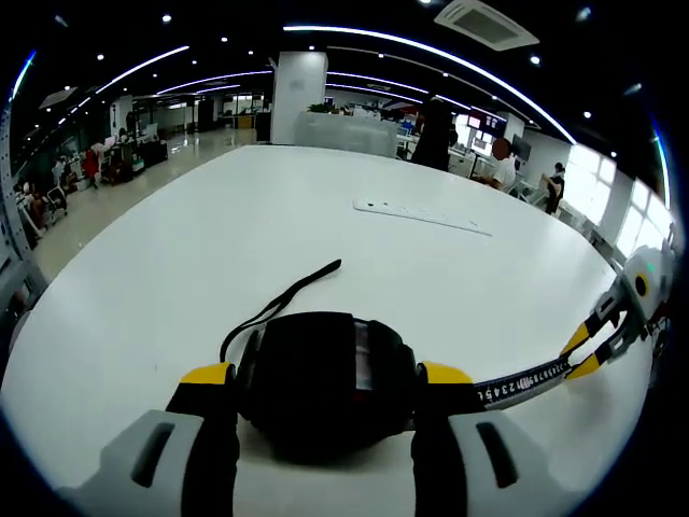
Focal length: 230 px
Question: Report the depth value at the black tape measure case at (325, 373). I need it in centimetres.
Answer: Around 7.3 cm.

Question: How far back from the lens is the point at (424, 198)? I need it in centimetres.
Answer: It's about 51.3 cm away.

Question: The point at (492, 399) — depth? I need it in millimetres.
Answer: Somewhere near 125 mm.

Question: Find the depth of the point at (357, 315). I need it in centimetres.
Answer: The point at (357, 315) sits about 20.4 cm away.

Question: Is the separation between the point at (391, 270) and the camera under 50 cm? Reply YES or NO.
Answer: YES.

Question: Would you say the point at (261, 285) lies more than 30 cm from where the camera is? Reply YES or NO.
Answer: NO.

